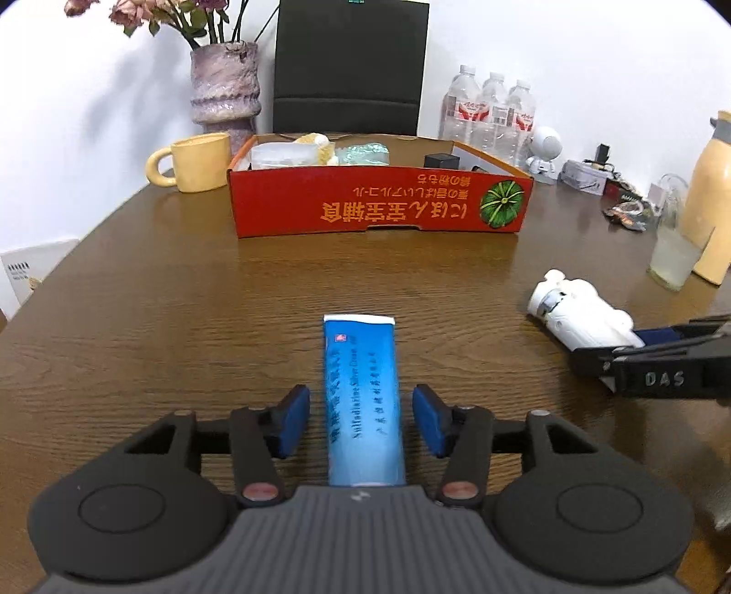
What depth would a depth sensor at the camera report for pixel <172, 98>? No need to be exact. Answer: About 53 centimetres.
From the camera, how far is the blue tube seen at <362, 398>? No need to be exact. Answer: About 15 centimetres.
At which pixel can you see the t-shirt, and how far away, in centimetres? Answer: I'd need a view that shows the t-shirt, and this one doesn't.
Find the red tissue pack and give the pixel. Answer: The camera can't see the red tissue pack from here.
distance from camera to pixel <101, 310>? No need to be exact. Answer: About 22 centimetres.
